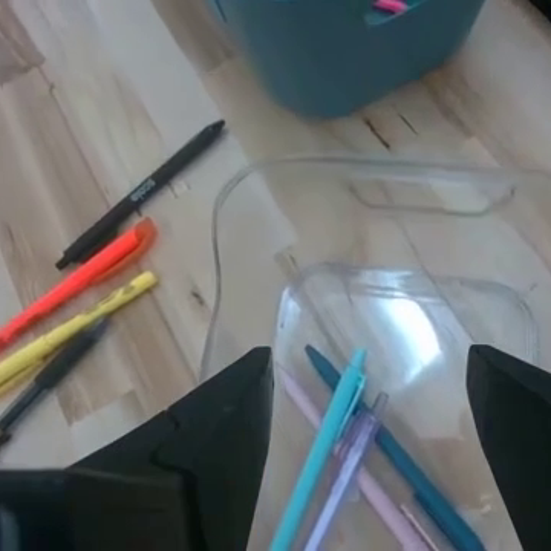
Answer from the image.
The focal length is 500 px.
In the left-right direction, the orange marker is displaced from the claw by seventeen centimetres left.
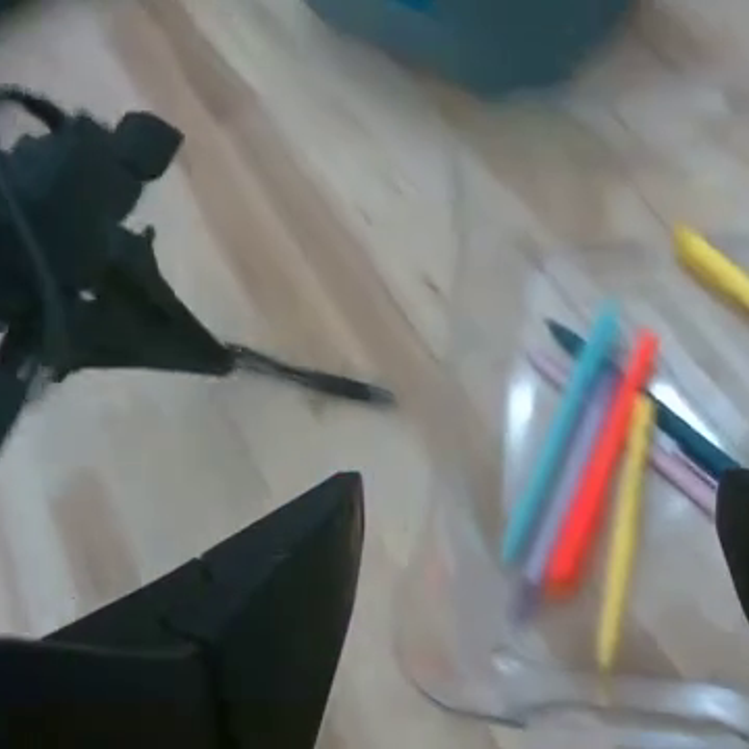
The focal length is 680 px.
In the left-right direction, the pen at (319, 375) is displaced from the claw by ten centimetres left.
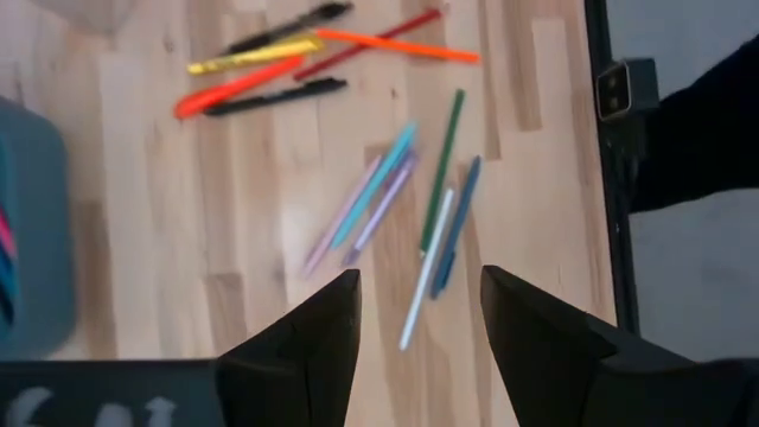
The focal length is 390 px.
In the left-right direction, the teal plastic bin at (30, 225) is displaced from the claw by thirty-one centimetres left.
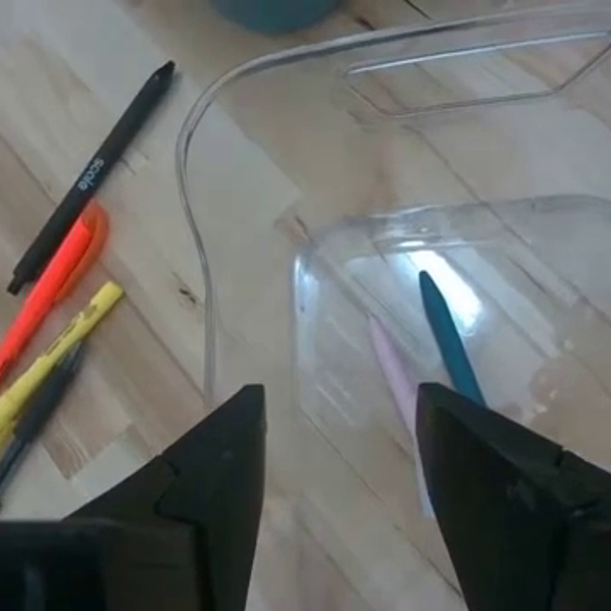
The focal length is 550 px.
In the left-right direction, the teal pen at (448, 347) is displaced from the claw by six centimetres right.
